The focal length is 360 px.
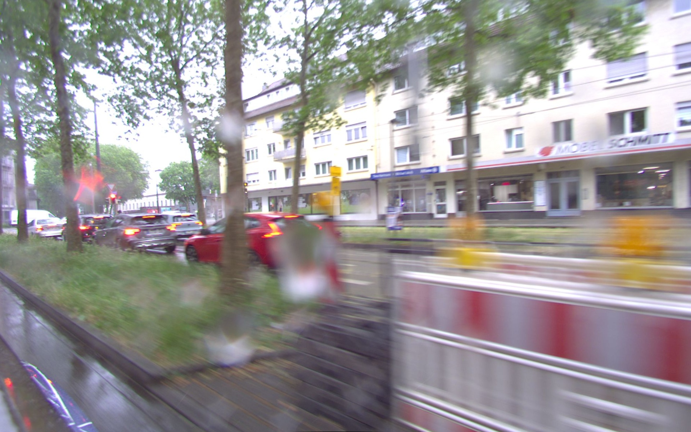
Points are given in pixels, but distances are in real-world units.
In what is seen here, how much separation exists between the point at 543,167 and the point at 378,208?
482 inches

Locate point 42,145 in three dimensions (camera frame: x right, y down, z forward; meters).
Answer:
(-20.56, -4.65, 24.79)

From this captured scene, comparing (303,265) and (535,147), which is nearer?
(303,265)

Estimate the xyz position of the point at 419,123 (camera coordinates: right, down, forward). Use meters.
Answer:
(0.80, -0.89, 3.61)

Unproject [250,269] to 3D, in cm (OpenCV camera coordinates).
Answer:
(-195, 114, 779)

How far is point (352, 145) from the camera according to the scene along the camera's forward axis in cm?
3091

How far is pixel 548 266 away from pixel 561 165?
1497 cm

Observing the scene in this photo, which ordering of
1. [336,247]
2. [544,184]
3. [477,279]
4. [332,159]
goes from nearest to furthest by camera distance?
[336,247], [477,279], [544,184], [332,159]

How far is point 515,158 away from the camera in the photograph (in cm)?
2244

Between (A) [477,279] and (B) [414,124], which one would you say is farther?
(A) [477,279]

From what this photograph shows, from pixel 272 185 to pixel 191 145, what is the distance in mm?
15296

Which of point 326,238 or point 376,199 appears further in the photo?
point 376,199

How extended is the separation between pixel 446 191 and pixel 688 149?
12.5 metres

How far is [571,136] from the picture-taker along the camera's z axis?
2057cm

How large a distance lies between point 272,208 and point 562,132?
26.9 metres

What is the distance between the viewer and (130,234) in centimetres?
1198

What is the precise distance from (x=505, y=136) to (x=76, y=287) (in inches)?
922

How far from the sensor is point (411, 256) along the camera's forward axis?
3.99m

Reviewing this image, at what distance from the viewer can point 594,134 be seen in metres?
19.8

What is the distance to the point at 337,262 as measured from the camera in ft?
31.3

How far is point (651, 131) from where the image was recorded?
60.0ft

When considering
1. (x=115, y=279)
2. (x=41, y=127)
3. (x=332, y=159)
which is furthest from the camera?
(x=332, y=159)

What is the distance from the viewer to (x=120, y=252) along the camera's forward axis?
1080 centimetres
